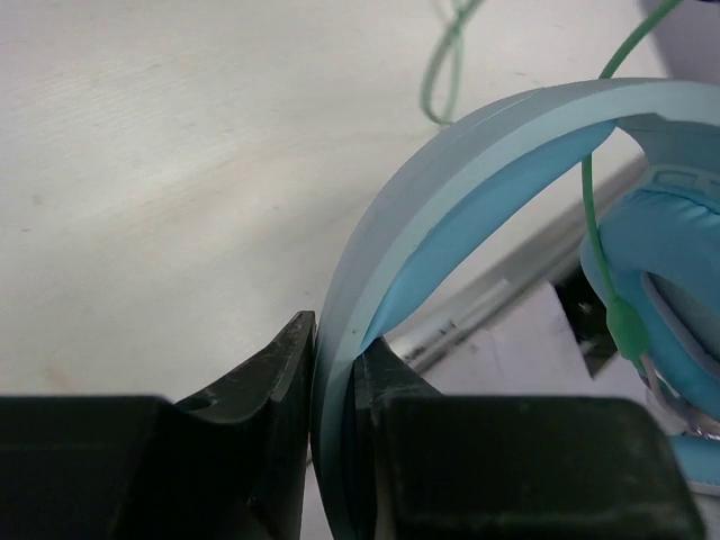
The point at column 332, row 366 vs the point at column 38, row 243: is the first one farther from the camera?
No
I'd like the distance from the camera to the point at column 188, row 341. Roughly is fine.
Approx. 291 millimeters
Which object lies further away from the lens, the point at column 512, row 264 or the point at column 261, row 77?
The point at column 512, row 264
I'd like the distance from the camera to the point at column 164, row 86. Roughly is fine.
Approx. 296 millimeters
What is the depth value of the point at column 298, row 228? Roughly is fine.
Approx. 330 millimeters
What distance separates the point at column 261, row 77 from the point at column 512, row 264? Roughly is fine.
Approx. 272 millimeters
